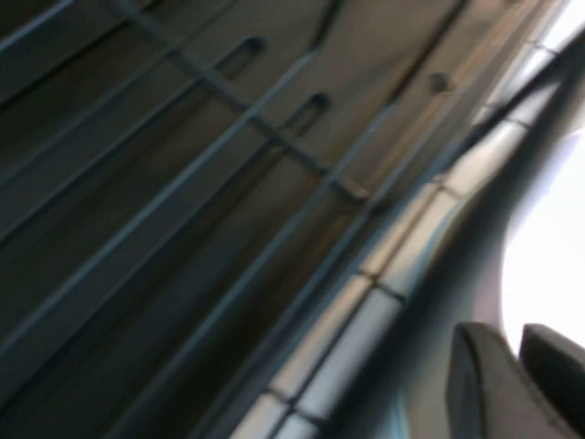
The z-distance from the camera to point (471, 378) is 97 millimeters.
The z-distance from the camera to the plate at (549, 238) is 190 millimeters.
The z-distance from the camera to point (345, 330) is 163 millimeters.
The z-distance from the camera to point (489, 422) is 78 millimeters.
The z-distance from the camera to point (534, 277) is 183 millimeters.
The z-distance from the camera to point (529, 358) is 109 millimeters.
